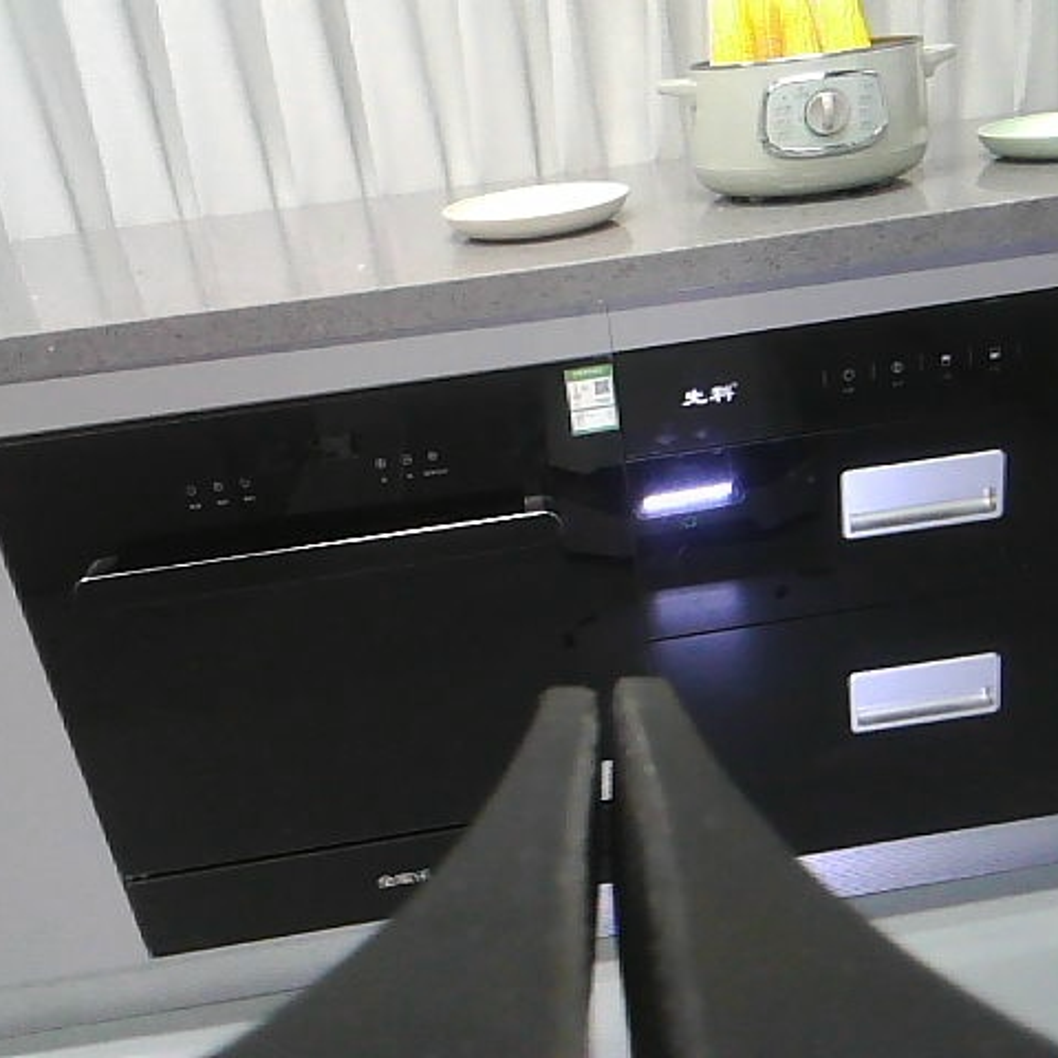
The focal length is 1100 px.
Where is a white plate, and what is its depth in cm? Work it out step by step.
Position in the image: (554, 219)
Opposite edges: (449, 222), (622, 200)
Size in pixels = √((622 − 449)² + (222 − 200)²) = 174 px
Real size ≈ 17.1 cm
Distance from the camera = focal length × real size ÷ size in pixels = 1100 × 17.1 ÷ 174 = 108.1 cm
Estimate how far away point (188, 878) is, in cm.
118.3
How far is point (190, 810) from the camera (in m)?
1.148
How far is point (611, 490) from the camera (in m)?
1.062
